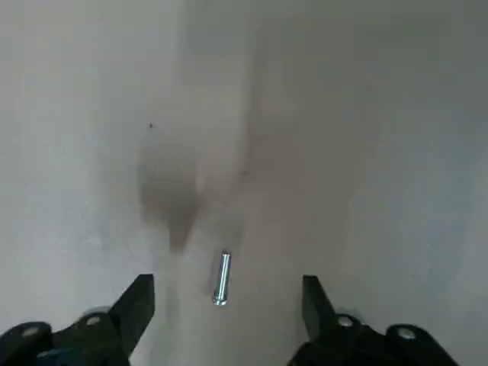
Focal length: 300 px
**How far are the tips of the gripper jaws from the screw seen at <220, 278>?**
3.0 centimetres

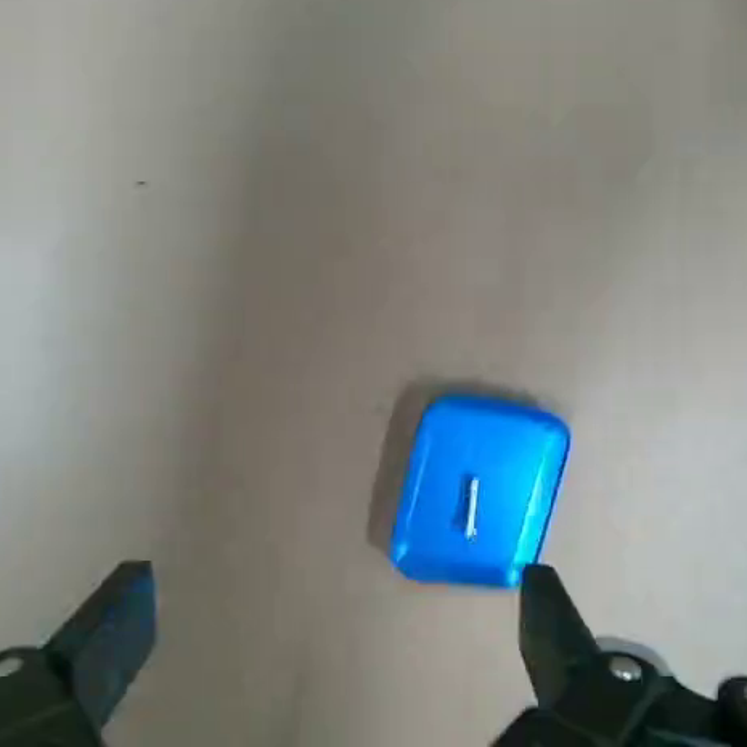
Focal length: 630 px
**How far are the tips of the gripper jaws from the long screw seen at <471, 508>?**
18.9 centimetres

